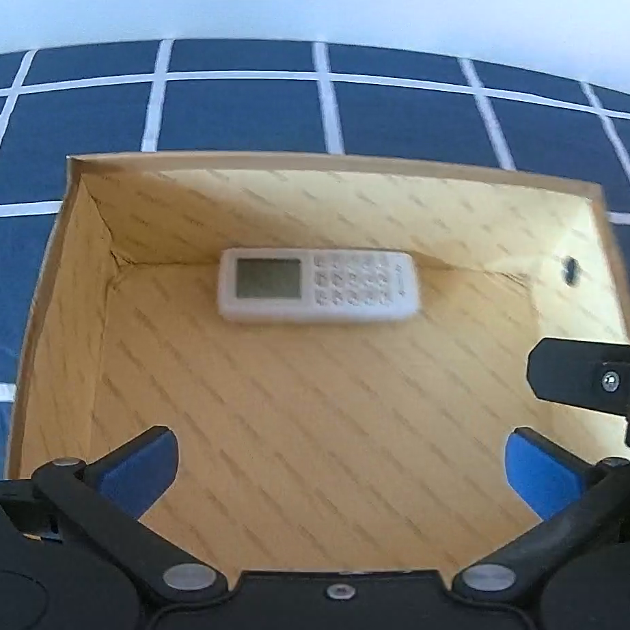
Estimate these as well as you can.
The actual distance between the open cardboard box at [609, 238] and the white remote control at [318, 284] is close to 18.5 centimetres.
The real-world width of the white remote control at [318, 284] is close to 4.9 centimetres.
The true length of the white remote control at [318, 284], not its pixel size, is 13.1 centimetres.
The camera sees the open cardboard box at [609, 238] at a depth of 27.0 centimetres.
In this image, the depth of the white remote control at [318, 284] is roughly 32.5 centimetres.
